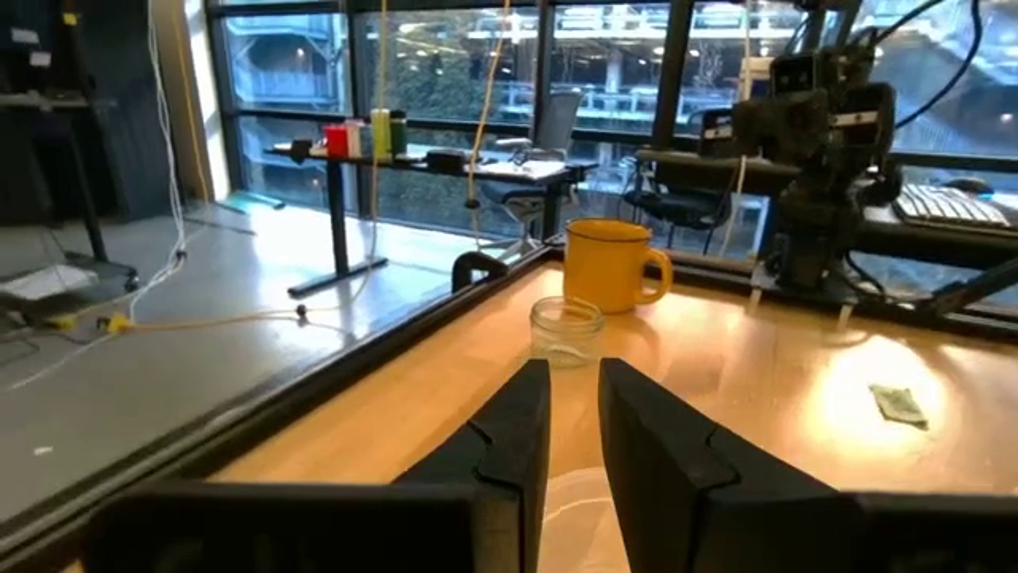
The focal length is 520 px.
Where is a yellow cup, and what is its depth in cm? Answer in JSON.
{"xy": [610, 252], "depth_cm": 59.9}
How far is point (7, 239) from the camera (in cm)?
329.2
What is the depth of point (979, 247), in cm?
82.3
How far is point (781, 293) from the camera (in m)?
0.682
